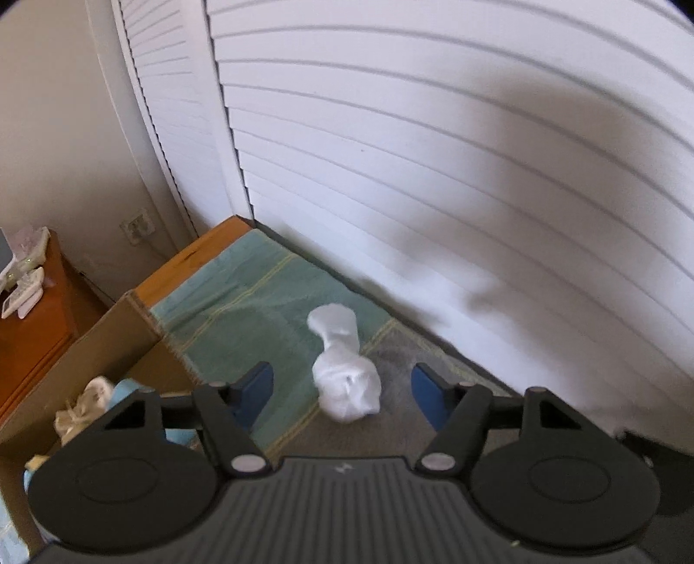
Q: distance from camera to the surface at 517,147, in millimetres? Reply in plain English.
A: In camera coordinates, the surface at 517,147 has a depth of 125 millimetres.
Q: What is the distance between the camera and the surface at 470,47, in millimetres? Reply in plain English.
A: In camera coordinates, the surface at 470,47 has a depth of 105 millimetres.
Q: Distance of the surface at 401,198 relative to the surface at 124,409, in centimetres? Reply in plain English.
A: Measured point to point, the surface at 124,409 and the surface at 401,198 are 18.9 centimetres apart.
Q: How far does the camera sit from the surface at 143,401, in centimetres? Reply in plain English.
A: In this image, the depth of the surface at 143,401 is roughly 7.9 centimetres.
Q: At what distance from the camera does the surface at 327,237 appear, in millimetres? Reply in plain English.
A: The surface at 327,237 appears at a camera distance of 296 millimetres.
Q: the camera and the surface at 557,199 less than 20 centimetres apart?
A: yep
